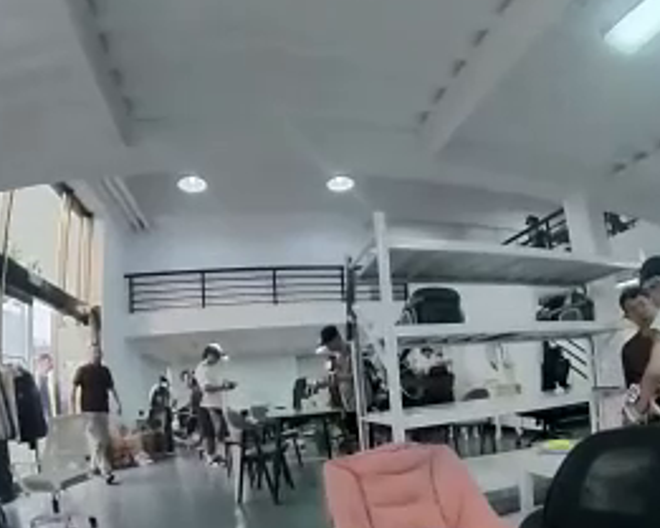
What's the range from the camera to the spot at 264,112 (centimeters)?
Around 245.6 cm.
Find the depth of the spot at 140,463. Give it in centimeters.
Around 504.8 cm.
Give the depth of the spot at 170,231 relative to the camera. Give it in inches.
Around 268.2 in.
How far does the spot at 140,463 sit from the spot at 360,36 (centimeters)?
Around 600.0 cm.
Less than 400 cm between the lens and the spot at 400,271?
Yes.
